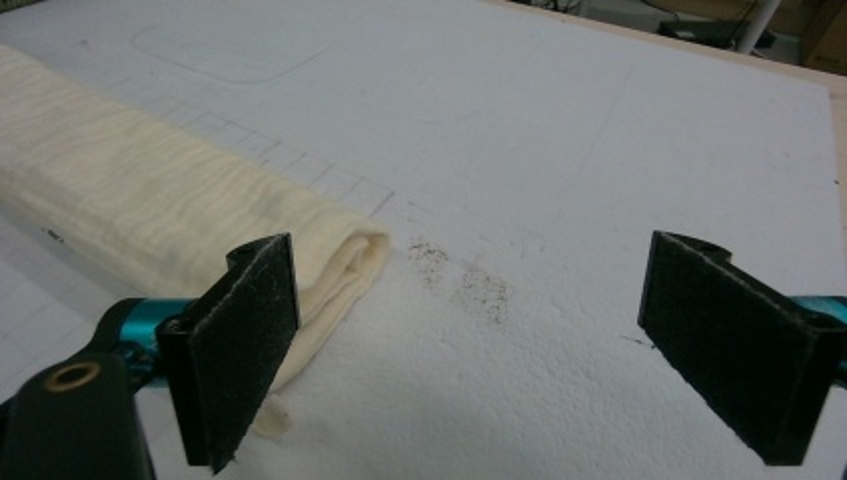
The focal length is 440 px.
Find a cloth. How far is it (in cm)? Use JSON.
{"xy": [150, 201], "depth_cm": 17.5}
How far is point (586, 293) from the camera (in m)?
0.178
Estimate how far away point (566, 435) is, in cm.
14.0
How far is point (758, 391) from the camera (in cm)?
6.8
